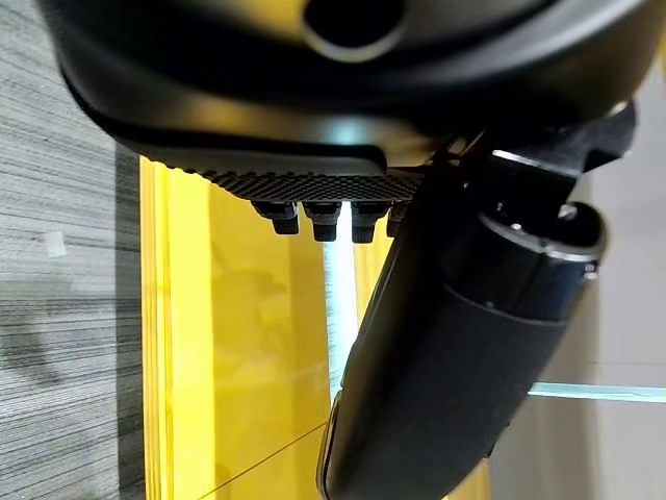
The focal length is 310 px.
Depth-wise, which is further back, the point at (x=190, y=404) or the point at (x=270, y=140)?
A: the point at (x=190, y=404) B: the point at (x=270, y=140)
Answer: A
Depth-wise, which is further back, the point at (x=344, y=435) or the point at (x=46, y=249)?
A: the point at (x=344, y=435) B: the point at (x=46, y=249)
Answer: B
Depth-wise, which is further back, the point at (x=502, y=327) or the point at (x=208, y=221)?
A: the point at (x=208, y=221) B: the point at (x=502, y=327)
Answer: A
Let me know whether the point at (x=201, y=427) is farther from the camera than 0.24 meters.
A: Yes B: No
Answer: A
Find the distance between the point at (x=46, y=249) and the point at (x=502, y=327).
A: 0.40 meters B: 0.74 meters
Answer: B
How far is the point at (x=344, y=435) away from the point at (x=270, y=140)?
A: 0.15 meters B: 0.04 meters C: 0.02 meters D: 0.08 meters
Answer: D
